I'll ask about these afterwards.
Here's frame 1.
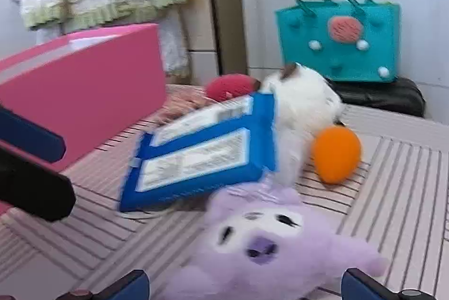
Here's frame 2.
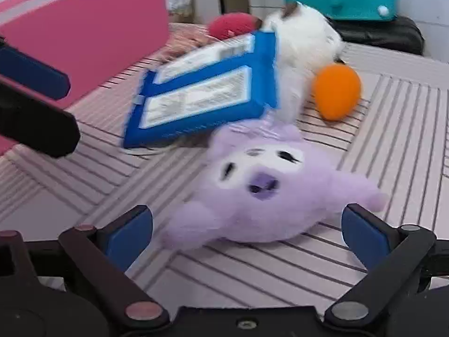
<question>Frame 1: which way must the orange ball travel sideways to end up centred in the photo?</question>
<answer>Left.</answer>
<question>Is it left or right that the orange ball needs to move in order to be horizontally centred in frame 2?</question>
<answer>Left.</answer>
